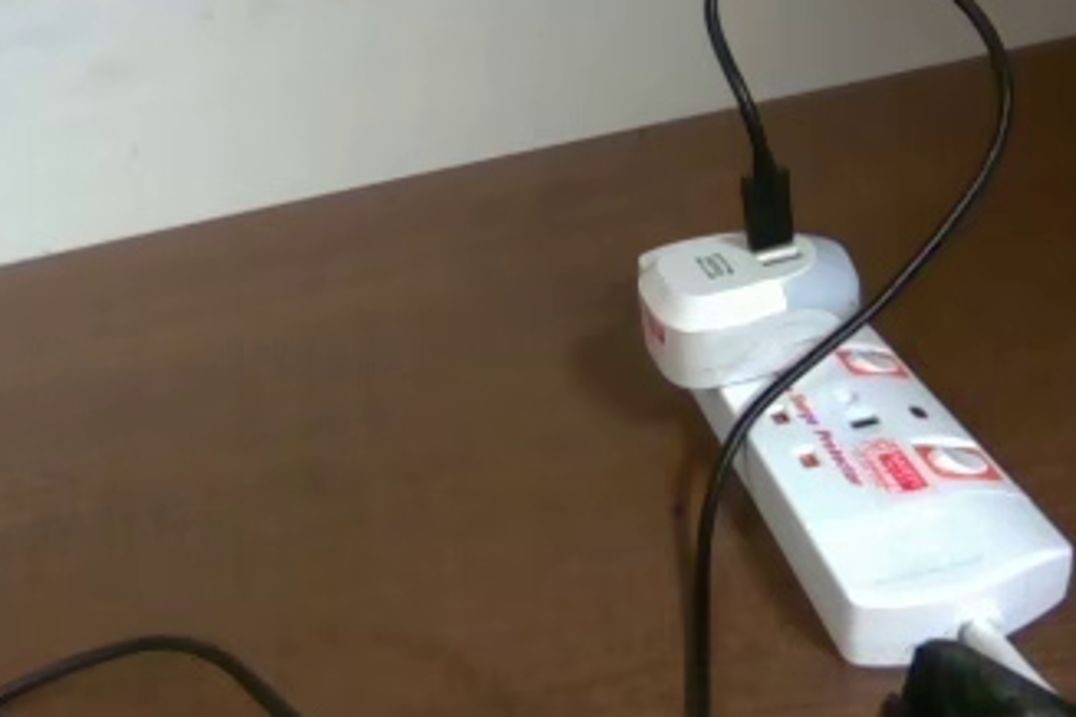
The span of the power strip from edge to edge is 9.2 centimeters.
